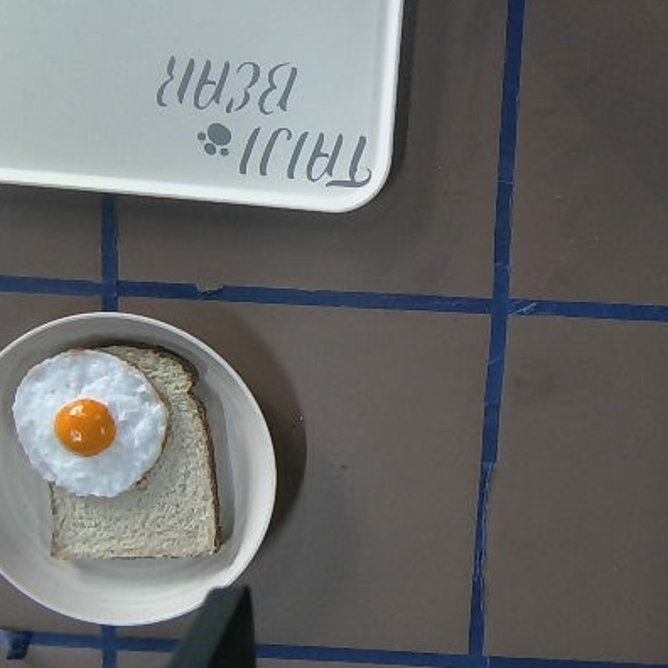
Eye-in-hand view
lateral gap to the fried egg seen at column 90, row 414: 0.216m left
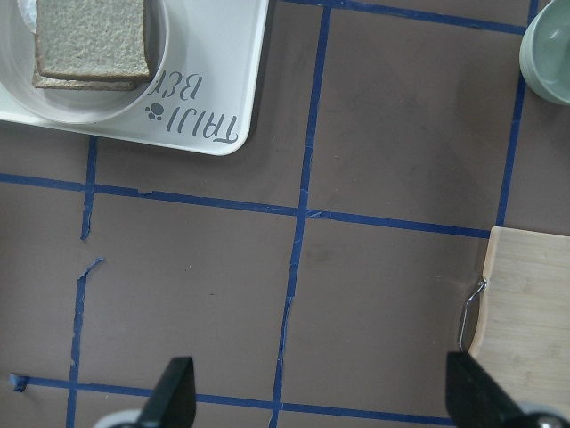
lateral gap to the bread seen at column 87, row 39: 0.214m left
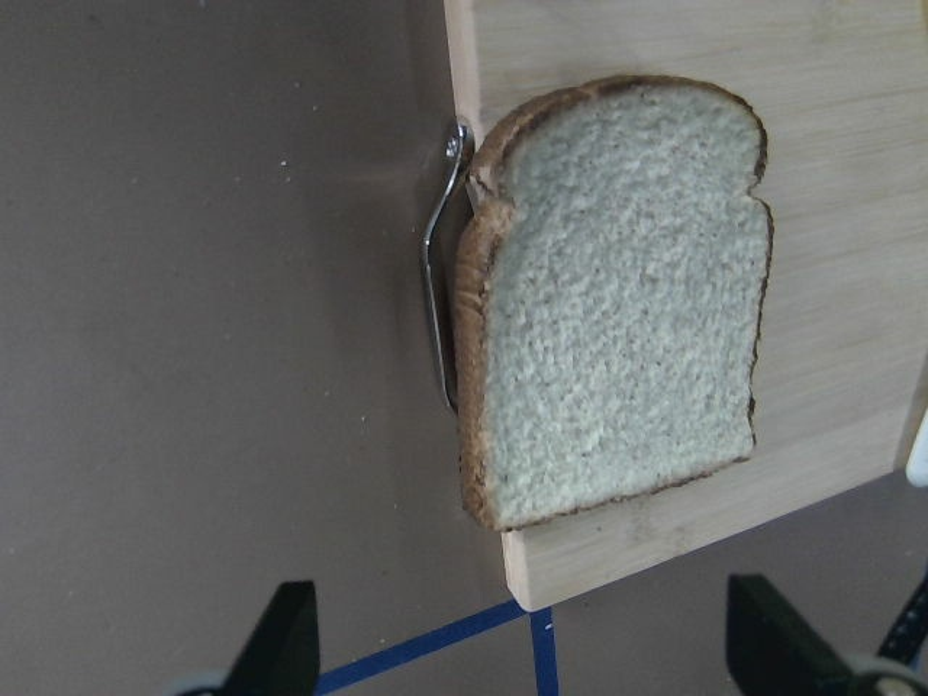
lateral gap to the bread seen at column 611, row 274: 0.031m right
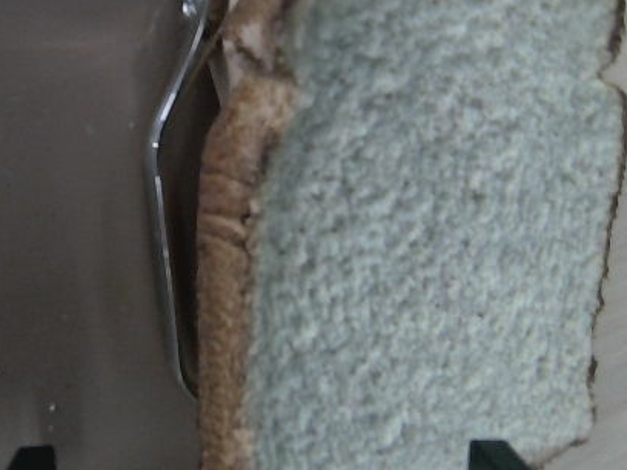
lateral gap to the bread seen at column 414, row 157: 0.030m right
